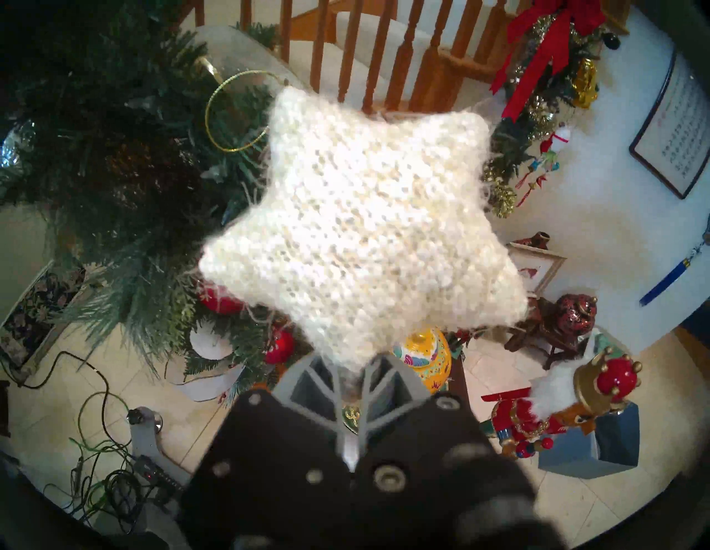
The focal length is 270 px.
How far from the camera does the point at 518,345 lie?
1374 mm

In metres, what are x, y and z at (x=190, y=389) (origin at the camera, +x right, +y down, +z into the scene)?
(-0.305, 0.225, 0.479)

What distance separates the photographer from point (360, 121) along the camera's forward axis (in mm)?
79

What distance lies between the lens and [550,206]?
1.038 m

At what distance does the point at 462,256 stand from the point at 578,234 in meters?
1.397

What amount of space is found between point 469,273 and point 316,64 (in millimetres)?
733

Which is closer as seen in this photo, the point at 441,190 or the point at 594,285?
the point at 441,190

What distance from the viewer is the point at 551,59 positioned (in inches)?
19.70

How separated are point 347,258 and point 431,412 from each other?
0.047m

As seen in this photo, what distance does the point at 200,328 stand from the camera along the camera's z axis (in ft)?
1.160

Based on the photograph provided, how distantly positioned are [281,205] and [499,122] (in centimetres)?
93.1

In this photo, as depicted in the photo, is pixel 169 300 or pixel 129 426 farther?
pixel 129 426

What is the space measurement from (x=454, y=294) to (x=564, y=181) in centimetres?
124.7

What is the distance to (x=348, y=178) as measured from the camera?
75 mm

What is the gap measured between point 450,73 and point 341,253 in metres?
0.939

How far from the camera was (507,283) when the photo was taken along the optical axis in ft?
0.284

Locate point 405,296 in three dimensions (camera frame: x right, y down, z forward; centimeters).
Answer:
(1.7, 0.7, 8.2)

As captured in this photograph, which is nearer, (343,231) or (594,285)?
(343,231)

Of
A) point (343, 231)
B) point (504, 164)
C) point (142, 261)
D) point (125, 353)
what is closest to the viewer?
point (343, 231)

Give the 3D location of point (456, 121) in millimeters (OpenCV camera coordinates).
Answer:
(34, -49, 82)

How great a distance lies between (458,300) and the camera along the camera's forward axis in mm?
85

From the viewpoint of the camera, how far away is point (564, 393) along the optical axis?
255 mm

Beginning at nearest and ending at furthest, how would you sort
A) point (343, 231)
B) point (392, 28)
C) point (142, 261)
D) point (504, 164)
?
point (343, 231) → point (142, 261) → point (392, 28) → point (504, 164)
